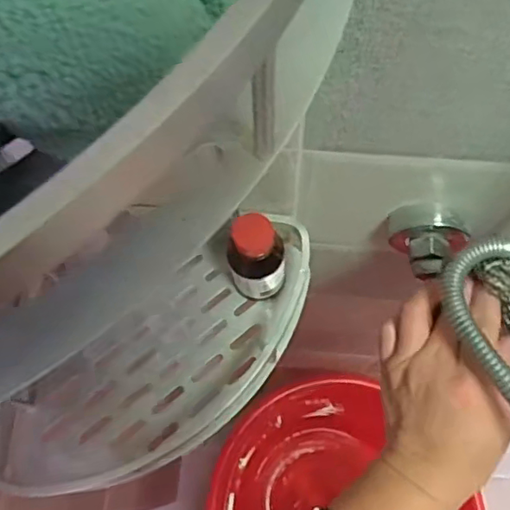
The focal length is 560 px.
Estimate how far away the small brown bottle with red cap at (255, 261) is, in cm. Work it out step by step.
Opposite edges: (254, 212), (256, 299)
Physical size ≈ 6.6 cm
Size in the image = √((256 - 254)² + (299 - 212)²) = 87 px
Depth = focal length · physical size / size in the image = 560 · 6.6 / 87 = 42.5 cm
